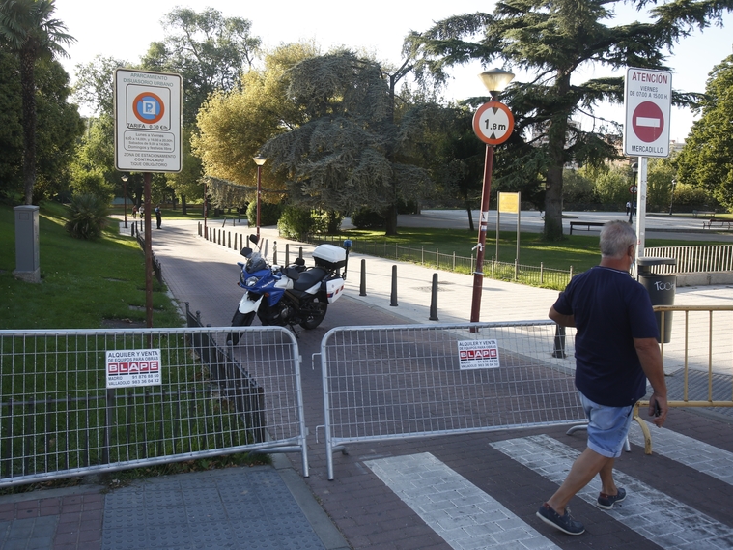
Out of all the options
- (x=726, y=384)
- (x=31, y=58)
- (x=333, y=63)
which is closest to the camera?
(x=726, y=384)

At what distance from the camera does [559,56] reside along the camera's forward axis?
28077mm

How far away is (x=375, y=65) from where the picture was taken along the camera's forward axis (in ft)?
118

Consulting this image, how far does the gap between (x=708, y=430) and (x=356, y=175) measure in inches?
1080

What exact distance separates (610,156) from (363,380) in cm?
2721

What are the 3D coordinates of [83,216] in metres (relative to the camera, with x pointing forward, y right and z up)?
(25.39, -11.37, 2.37)

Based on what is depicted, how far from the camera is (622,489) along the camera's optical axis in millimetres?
4534

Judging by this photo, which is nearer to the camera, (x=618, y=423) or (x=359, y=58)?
(x=618, y=423)

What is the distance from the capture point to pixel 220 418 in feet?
16.3

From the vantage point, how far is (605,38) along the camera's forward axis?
94.6 feet

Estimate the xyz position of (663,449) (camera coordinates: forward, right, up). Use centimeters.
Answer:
(556, 250, -147)

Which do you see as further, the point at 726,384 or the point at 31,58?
the point at 31,58

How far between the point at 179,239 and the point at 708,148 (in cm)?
4445

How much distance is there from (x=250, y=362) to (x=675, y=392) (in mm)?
4921

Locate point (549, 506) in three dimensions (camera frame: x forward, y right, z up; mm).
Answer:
(4075, 1132, -1436)

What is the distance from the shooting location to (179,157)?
22.7 feet

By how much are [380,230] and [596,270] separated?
4280 centimetres

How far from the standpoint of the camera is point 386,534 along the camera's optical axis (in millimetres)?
4031

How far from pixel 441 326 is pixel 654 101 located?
3863 mm

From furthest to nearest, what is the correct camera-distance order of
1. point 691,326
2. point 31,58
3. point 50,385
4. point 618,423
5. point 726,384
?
1. point 31,58
2. point 691,326
3. point 726,384
4. point 50,385
5. point 618,423

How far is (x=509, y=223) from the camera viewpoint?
56805 mm

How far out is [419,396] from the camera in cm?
547

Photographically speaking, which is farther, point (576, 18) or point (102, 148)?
point (102, 148)
